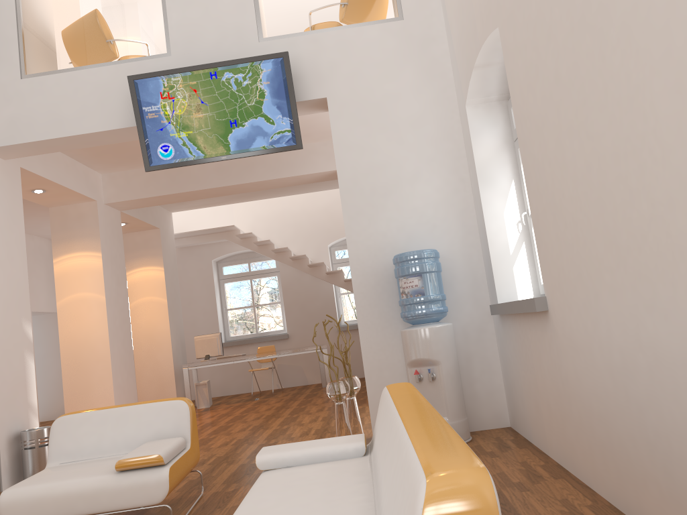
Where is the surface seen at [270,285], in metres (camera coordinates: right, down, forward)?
(-1.67, 0.64, 13.65)

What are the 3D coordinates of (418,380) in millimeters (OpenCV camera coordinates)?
(569, 936, 4525)

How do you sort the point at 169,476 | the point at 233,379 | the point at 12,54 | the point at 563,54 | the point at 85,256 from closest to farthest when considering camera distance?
the point at 563,54 → the point at 169,476 → the point at 12,54 → the point at 85,256 → the point at 233,379

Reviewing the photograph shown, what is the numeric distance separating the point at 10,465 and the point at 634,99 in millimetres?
5501

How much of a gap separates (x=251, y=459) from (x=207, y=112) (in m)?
2.95

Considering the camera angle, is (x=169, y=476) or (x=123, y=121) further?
(x=123, y=121)

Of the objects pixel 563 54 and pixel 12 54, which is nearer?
pixel 563 54

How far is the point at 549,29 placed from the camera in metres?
2.72

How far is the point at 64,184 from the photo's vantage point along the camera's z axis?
22.3ft

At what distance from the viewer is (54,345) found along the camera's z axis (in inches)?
444

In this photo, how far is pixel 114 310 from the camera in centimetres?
765

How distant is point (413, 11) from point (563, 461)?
12.8 ft

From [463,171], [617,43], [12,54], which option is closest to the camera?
[617,43]

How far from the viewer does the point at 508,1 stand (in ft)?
10.8

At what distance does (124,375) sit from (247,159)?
10.5 ft

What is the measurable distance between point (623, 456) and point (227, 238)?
361 inches

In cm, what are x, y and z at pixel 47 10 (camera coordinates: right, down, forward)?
(-273, -228, 549)

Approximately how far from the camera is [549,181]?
3.01 m

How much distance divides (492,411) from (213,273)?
7.82m

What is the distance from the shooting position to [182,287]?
11621 millimetres

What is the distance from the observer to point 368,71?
5237mm

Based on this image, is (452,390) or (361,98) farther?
(361,98)

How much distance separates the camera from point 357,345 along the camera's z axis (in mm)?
11318
